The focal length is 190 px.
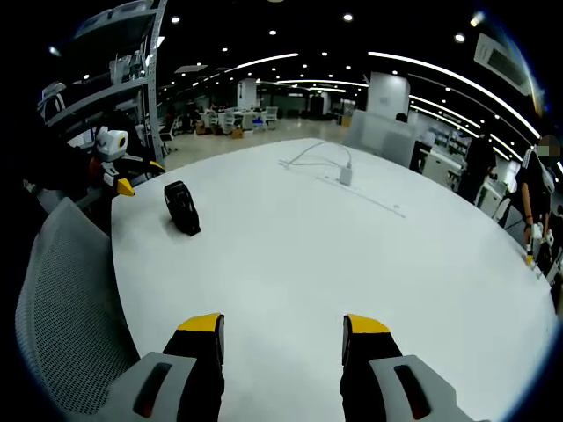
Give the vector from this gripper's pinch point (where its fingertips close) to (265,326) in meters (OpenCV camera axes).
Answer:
(-0.026, 0.061, 0.073)

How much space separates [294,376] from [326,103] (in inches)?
243.30

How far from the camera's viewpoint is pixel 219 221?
13.81 inches

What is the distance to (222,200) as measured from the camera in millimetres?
409

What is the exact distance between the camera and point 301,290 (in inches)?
9.53

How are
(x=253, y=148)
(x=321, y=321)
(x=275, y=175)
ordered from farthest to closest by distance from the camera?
(x=253, y=148) → (x=275, y=175) → (x=321, y=321)

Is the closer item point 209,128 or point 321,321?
point 321,321

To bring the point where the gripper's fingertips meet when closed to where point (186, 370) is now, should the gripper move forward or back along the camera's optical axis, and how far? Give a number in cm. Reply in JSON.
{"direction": "back", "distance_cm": 7.8}

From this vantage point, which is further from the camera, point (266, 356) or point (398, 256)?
point (398, 256)

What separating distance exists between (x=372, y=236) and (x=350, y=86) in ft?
19.50

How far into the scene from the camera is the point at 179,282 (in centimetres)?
23.7

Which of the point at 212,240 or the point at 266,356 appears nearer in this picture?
the point at 266,356

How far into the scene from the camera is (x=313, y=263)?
11.07 inches

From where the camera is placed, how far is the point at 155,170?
14.08 inches

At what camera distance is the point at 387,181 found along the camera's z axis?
56.7 centimetres

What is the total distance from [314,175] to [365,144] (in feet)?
2.40

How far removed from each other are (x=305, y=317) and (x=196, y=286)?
0.512ft

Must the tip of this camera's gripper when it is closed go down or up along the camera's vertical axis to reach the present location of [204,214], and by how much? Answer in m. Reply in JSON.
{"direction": "up", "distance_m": 0.083}

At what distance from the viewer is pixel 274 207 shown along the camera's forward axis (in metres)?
0.40

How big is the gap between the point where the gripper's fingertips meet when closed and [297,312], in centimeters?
10.4

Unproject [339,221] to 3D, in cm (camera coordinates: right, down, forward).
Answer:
(11.6, -0.7, 37.0)

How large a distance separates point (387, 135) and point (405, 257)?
95.4cm

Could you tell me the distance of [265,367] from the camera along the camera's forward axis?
0.516 feet

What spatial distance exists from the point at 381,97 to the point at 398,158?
4078mm

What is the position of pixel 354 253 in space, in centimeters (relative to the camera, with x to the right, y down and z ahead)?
(12.1, 5.0, 29.9)

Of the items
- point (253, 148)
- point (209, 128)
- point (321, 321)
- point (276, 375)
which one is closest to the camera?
point (276, 375)

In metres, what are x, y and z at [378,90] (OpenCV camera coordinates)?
(2.366, -3.334, 3.275)
